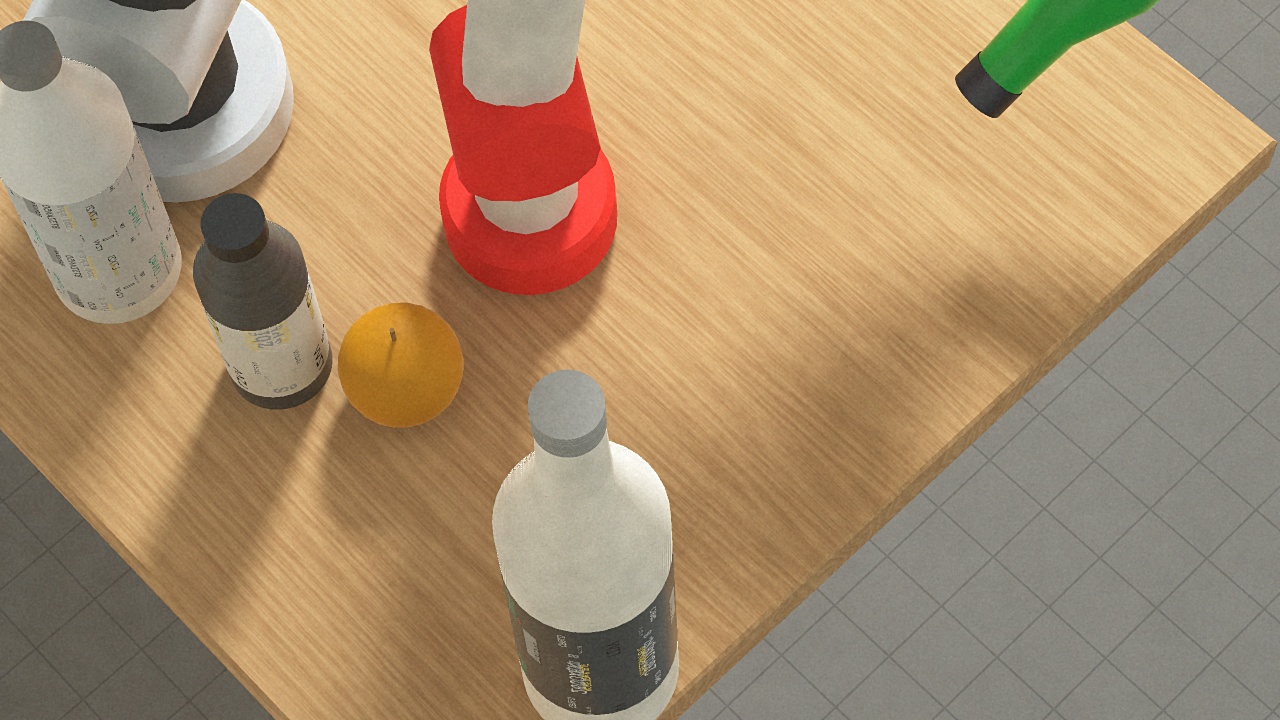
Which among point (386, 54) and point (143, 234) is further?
point (386, 54)

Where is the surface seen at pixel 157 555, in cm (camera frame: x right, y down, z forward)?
(-24.0, 9.7, 136.7)

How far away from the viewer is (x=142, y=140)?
4.698 feet

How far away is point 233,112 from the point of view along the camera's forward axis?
1.438m

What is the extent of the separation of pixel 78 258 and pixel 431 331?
0.178 meters

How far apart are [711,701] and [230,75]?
0.746 m

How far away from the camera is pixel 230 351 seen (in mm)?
1350

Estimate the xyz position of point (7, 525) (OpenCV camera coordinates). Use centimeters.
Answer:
(-47.9, 12.5, 208.4)

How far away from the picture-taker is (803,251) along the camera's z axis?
1431 millimetres

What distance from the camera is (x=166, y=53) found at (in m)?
1.331

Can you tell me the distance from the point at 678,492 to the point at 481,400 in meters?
0.113

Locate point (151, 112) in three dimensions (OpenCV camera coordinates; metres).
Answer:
(-0.245, -0.124, 1.382)

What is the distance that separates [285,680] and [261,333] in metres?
0.169

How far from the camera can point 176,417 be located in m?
1.400

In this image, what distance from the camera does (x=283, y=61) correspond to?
145.4 cm

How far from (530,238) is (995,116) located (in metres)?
0.242

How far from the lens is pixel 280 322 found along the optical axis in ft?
4.335

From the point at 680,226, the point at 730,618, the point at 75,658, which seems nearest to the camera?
the point at 730,618

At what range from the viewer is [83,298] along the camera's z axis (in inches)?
55.18

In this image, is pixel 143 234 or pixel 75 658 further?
pixel 75 658

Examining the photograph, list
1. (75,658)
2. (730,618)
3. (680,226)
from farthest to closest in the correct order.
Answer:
(75,658)
(680,226)
(730,618)

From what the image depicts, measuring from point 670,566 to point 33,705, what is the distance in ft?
3.146
